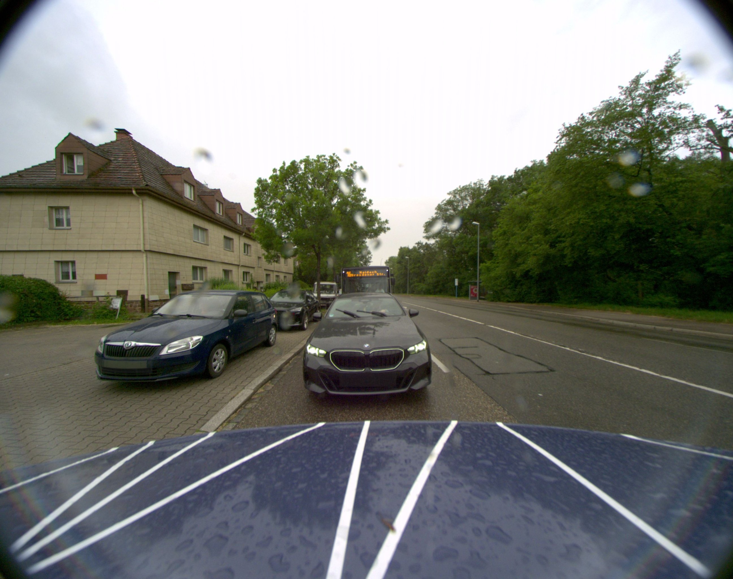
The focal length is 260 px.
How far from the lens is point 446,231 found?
169ft

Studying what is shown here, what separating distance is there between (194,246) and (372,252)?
28.6 metres

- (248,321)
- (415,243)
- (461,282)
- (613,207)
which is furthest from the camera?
(415,243)

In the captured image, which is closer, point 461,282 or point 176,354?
point 176,354

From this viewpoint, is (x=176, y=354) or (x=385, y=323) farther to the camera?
(x=385, y=323)

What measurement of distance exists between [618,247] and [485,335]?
16.4m

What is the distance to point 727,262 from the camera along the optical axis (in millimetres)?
11220

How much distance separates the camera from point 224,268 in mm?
20240

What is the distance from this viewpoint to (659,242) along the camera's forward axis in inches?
619

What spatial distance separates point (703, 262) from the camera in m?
12.7

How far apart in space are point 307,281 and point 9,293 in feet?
94.3

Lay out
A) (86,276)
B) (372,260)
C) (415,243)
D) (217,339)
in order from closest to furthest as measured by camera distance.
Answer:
(217,339) < (86,276) < (372,260) < (415,243)

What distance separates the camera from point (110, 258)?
12.9 metres

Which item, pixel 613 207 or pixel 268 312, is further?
pixel 613 207

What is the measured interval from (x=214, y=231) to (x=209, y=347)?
17628 millimetres

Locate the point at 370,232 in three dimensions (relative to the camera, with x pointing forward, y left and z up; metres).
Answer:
(15.02, -0.12, 3.51)

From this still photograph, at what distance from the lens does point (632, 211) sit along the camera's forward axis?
43.6 feet

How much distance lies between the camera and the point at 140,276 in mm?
12964

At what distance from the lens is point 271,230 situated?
13.3 meters

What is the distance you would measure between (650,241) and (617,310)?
13.9 ft

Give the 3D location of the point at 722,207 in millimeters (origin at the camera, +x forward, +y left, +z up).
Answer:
(11492, -15817, 3762)

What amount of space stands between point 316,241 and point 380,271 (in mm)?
3575

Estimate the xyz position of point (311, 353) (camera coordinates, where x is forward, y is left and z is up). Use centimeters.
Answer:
(356, 78, -84)
